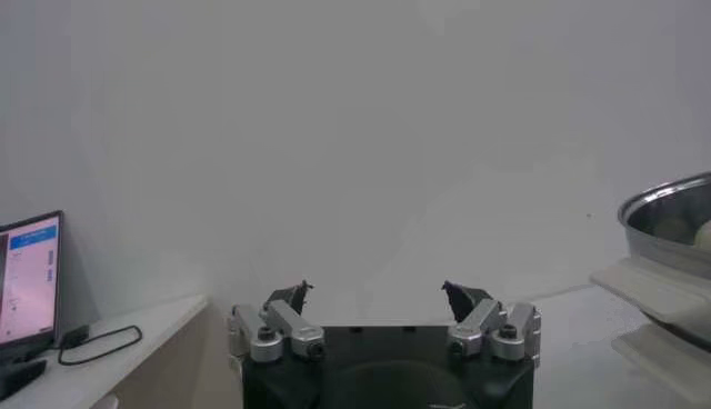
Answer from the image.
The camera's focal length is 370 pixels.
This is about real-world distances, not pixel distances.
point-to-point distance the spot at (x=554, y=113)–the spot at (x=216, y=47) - 23 inches
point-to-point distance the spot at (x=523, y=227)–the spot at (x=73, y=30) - 34 inches
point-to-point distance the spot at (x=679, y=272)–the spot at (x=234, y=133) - 24 inches
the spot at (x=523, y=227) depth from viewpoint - 25 inches
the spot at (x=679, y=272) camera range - 10 inches
